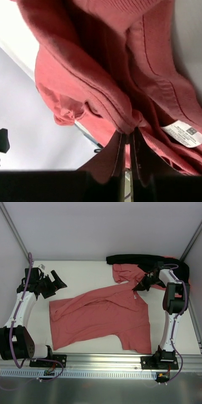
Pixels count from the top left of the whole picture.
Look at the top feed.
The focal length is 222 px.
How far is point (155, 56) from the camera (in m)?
0.11
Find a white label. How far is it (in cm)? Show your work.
Location: (185, 134)
Edges: (170, 124), (199, 145)
Apparent size = √((199 − 170)² + (145 − 124)²) = 36 px
Real size ≈ 2.5 cm
Distance = focal length × real size ÷ apparent size = 222 × 2.5 ÷ 36 = 15.4 cm
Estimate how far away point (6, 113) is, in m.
0.81
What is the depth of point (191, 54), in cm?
10.0
